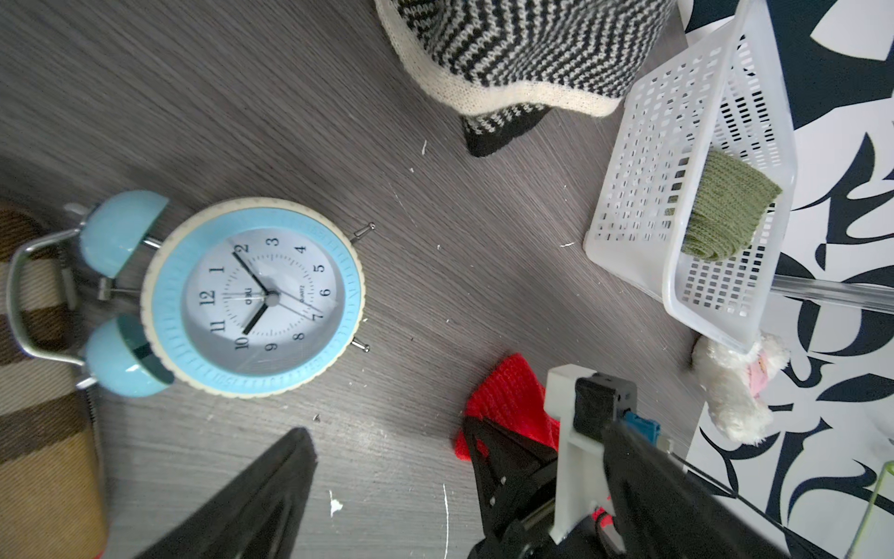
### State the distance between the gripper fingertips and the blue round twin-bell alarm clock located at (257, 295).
10.4 centimetres in a straight line.

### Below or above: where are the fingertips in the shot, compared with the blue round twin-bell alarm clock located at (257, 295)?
The fingertips appear below the blue round twin-bell alarm clock located at (257, 295) in the shot.

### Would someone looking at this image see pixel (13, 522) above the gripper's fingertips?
No.

